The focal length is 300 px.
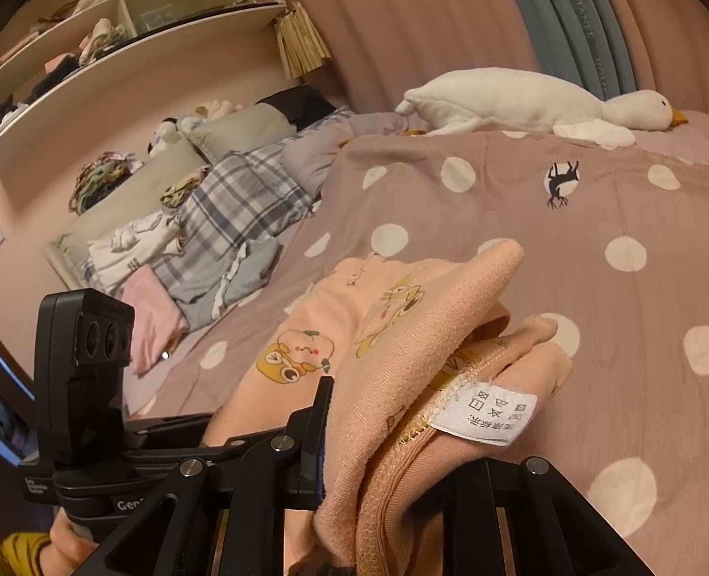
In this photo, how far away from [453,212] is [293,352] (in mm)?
434

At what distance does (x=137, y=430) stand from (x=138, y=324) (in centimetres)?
62.4

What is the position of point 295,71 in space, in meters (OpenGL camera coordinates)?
(-0.334, 1.217, -1.362)

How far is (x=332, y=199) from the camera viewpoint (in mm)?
703

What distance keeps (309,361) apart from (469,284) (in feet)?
0.406

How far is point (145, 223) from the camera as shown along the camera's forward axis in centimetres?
73.2

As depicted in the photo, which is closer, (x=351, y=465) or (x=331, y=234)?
(x=351, y=465)

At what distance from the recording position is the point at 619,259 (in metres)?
0.296

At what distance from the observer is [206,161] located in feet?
3.733

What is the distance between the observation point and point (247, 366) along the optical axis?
0.442m

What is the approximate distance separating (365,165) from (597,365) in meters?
0.590

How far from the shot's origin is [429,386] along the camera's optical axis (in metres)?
0.075

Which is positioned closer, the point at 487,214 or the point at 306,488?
the point at 306,488

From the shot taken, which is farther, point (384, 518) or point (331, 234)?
point (331, 234)

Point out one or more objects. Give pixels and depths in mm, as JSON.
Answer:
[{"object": "grey pillow", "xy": [245, 128], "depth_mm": 1125}, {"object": "dusty pink quilt", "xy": [535, 227], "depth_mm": 415}, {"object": "white plush goose", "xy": [511, 99], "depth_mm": 501}, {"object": "plaid blanket", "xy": [225, 207], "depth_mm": 822}]

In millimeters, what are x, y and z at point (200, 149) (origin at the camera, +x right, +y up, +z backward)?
(-671, 615, -1114)

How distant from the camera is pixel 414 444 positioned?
0.067 m

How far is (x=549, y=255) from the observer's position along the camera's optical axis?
1.206 ft
